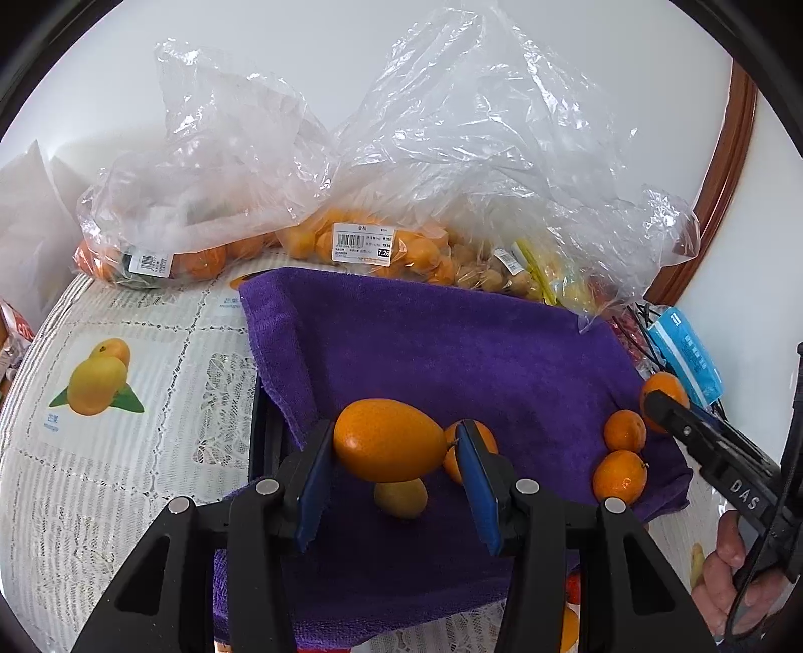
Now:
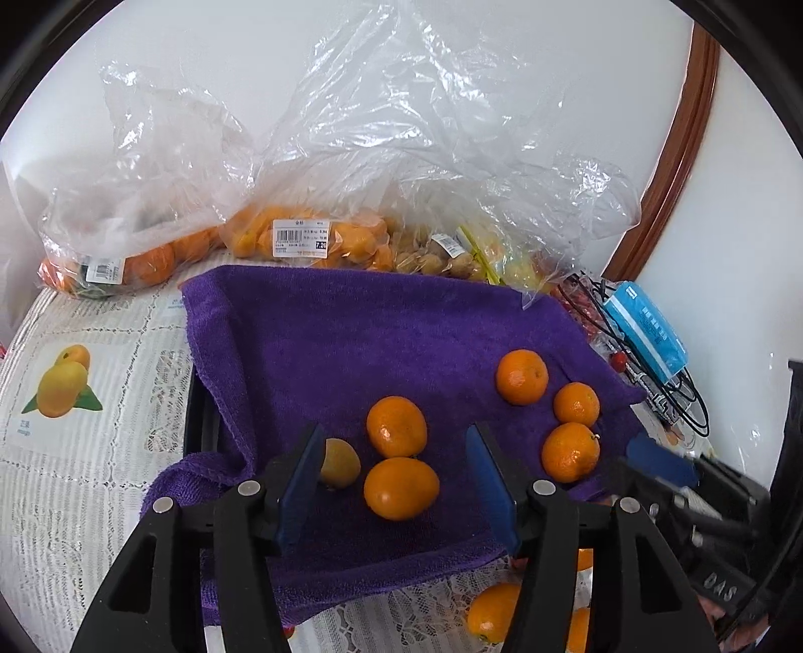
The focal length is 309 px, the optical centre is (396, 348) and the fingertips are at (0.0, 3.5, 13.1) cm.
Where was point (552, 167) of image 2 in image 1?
[625, 196]
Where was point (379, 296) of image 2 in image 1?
[445, 311]
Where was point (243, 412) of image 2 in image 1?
[314, 431]
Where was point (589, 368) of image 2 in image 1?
[636, 395]
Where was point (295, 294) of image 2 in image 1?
[362, 303]
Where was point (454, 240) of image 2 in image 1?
[512, 256]
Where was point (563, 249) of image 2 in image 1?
[626, 278]
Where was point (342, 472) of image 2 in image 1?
[410, 502]
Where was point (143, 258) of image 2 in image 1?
[200, 253]
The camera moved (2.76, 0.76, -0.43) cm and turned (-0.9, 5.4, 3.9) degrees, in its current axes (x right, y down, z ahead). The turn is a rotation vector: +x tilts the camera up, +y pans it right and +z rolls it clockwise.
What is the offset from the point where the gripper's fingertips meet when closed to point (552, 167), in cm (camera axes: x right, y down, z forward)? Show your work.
In image 1: (625, 196)
Lens distortion: too large to triangulate
Estimated depth ≈ 15.5 cm
Right of the camera ≈ 10.1 cm
Down from the camera ≈ -11.7 cm
From the fingertips = (right, down, depth) - fingertips = (10.1, -11.7, 15.5) - (0.0, 3.5, 13.1) = (10.1, -15.2, 2.4) cm
Would the fingertips close on that exact spot? no
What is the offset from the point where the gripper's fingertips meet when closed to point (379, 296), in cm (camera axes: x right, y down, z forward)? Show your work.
In image 1: (445, 311)
Lens distortion: small
Without the rotation = (445, 311) rotated by (0.9, -5.4, -3.9) degrees = (413, 304)
Disparity in x = 413 - 379 = 34 px
Pixels from centre = 413 - 396 = 17 px
Depth = (focal length · move right - pixels from centre · move ahead) / disparity = (309 · 2.76 - 17 · (-0.43)) / 34 = (852.84 - (-7.31)) / 34 = 860.15 / 34 = 25.3 cm
Right of the camera = (x - centre x) · depth / focal length = (379 - 396) · 25.3 / 309 = -1.4 cm
Down from the camera = (y - centre y) · depth / focal length = (296 - 348) · 25.3 / 309 = -4.3 cm
From the fingertips = (right, down, depth) - fingertips = (-1.4, -4.3, 25.3) - (0.0, 3.5, 13.1) = (-1.4, -7.8, 12.2) cm
Would the fingertips close on that exact spot? no
